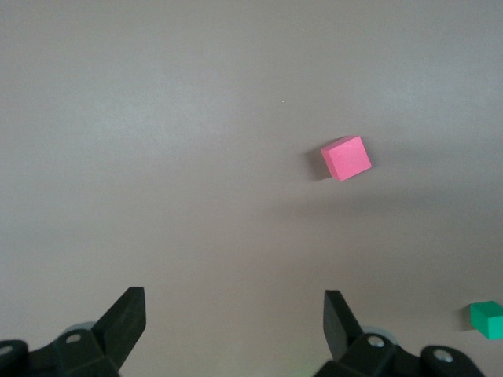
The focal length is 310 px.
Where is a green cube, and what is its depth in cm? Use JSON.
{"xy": [486, 314], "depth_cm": 60.0}
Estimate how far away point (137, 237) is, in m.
0.614
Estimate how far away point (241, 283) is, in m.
0.631
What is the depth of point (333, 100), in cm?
56.2
